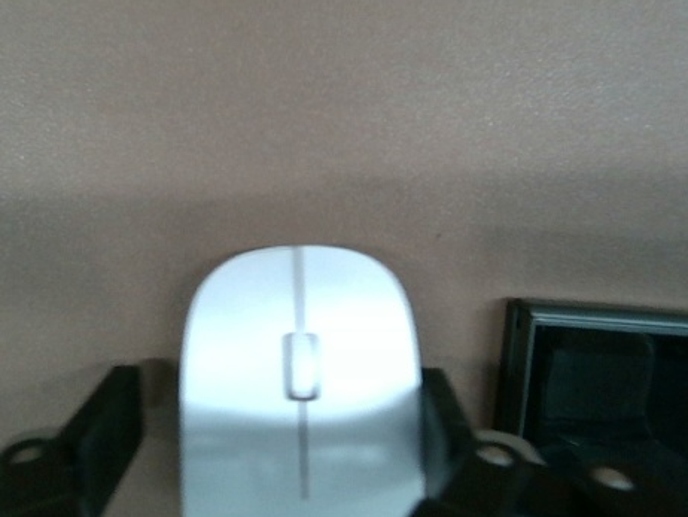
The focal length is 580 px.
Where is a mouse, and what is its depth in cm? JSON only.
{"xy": [301, 376], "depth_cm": 12.8}
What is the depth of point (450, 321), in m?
0.15
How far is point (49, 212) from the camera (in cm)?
14.9
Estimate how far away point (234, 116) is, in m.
0.15
